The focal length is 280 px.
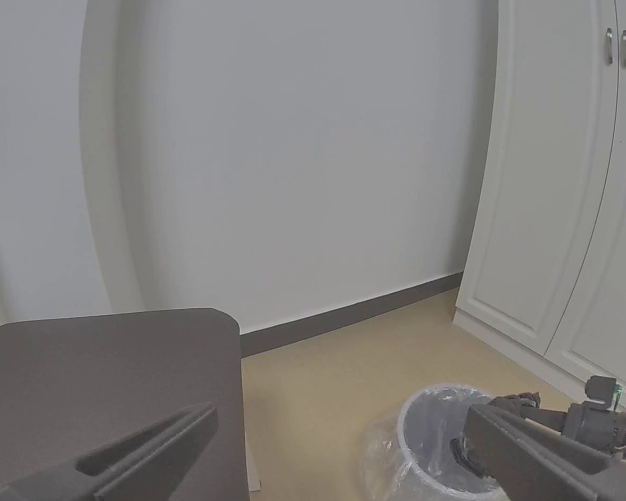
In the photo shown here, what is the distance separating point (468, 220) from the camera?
4.016 ft

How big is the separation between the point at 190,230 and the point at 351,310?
641 mm

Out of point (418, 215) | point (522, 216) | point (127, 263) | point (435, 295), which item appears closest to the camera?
point (127, 263)

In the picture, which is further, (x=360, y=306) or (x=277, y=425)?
(x=360, y=306)

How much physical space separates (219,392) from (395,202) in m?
0.89

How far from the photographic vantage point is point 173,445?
64mm

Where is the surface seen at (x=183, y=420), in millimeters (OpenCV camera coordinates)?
(-44, 54, 75)

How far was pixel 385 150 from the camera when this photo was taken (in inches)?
34.30

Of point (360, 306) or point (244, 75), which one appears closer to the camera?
point (244, 75)

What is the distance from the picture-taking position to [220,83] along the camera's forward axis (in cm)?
59.2

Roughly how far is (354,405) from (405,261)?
627mm

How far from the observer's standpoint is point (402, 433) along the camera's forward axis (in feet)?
1.15

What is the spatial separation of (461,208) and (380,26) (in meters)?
0.85

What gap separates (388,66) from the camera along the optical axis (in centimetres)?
77.1

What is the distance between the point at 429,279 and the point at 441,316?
0.19 m

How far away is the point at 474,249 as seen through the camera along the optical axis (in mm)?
909

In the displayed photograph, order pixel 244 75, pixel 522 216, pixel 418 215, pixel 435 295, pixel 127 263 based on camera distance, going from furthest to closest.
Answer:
1. pixel 435 295
2. pixel 418 215
3. pixel 522 216
4. pixel 244 75
5. pixel 127 263

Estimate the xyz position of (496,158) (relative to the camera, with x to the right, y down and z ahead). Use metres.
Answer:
(0.609, -0.322, 0.785)

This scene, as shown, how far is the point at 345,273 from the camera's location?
954 mm

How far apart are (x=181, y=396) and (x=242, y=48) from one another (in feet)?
2.38

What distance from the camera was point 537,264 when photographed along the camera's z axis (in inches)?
27.43

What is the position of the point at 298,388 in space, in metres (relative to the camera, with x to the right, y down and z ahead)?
(-0.048, 0.400, 0.740)
